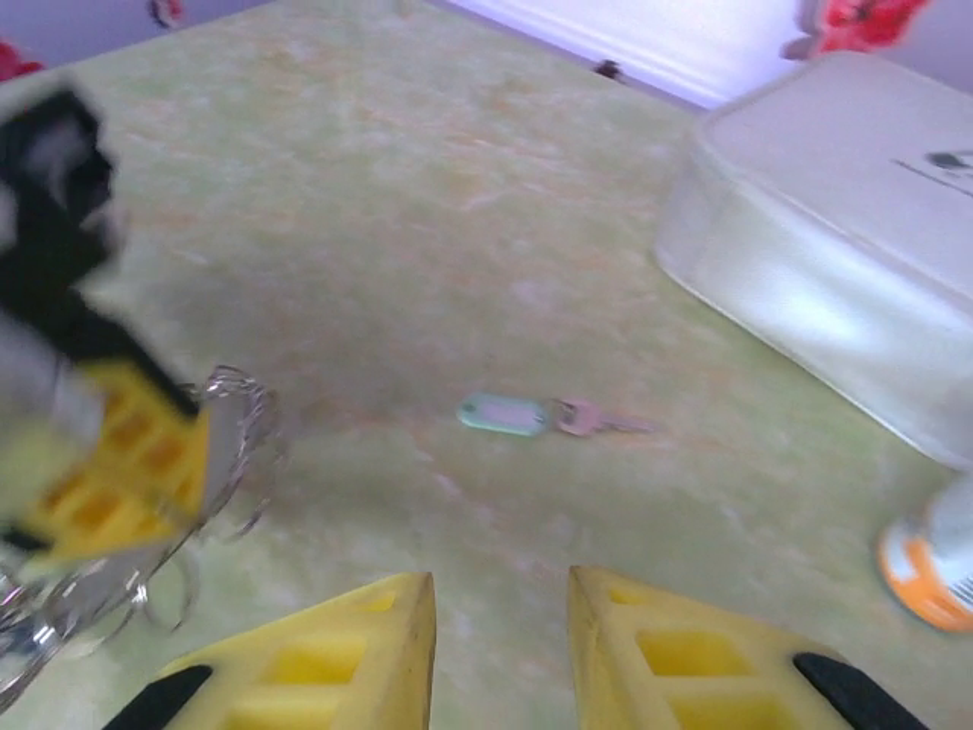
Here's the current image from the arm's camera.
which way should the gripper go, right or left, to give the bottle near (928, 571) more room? Left.
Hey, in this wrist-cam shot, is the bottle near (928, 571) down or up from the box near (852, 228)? Down.
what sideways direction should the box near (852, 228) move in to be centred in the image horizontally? Left.
